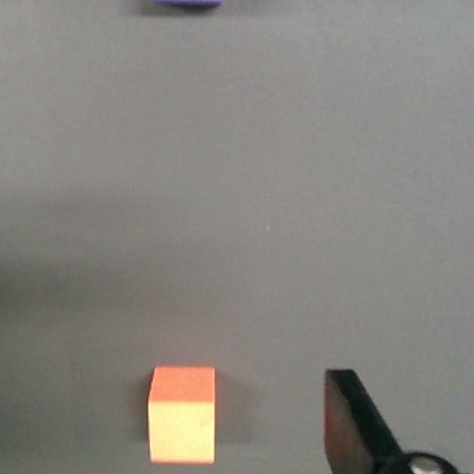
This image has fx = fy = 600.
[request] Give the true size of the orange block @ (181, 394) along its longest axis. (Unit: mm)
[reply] Approximately 85 millimetres.
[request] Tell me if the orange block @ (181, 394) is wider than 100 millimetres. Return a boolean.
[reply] false
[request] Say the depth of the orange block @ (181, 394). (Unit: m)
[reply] 0.560 metres or so.
